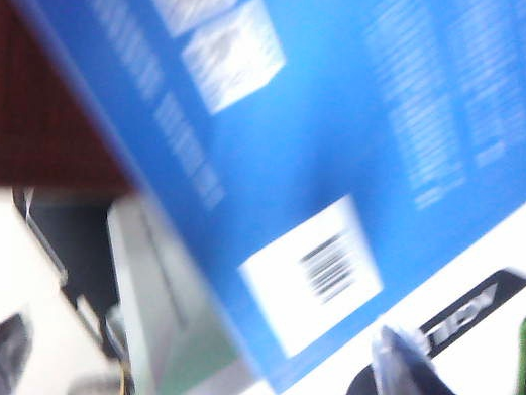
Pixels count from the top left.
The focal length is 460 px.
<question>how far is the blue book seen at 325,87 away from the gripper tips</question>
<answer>83 mm</answer>
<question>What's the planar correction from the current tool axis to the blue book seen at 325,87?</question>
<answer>right by 33 mm, up by 28 mm</answer>
